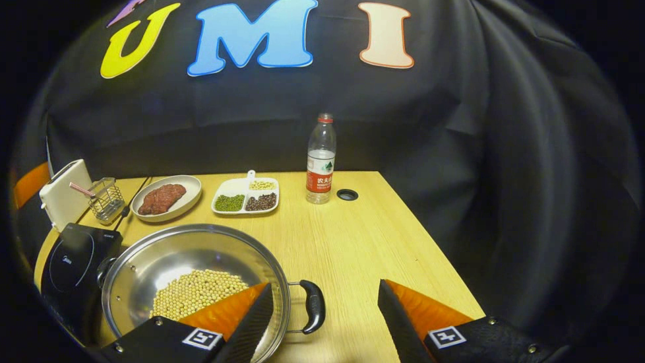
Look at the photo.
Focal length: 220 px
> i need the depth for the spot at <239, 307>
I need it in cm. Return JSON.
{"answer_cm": 9.8}
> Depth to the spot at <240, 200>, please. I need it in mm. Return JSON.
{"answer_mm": 460}
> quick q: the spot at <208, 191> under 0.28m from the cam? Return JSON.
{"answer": false}
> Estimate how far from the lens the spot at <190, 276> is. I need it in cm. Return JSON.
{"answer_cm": 24.5}
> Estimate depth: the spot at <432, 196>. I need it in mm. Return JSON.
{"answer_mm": 630}
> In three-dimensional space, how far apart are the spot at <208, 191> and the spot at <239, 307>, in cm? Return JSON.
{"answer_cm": 49.2}
